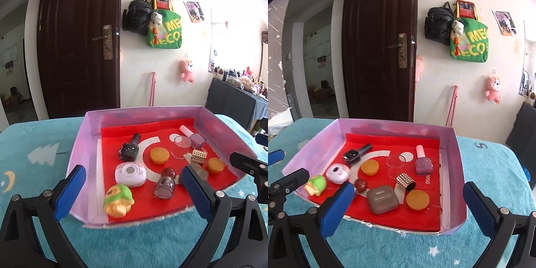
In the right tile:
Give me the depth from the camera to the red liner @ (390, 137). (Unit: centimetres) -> About 32.2 centimetres.
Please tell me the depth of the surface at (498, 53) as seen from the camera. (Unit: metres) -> About 0.772 metres.
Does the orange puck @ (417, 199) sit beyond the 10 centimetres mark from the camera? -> Yes.
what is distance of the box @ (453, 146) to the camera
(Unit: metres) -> About 0.259 metres.
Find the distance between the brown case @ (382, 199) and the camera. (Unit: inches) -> About 7.4 inches.
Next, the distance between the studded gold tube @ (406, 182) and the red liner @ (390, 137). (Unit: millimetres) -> About 135 millimetres.
